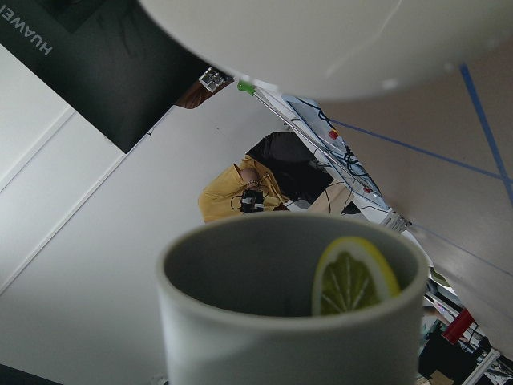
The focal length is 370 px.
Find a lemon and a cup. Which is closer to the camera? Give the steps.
Lemon: at (353, 281), depth ≈ 13.7 cm
Cup: at (281, 337), depth ≈ 8.6 cm
Compare the depths: 8.6 < 13.7
Closer to the camera: cup
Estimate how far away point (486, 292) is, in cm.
104.9
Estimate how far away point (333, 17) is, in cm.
12.0
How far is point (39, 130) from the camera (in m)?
2.403
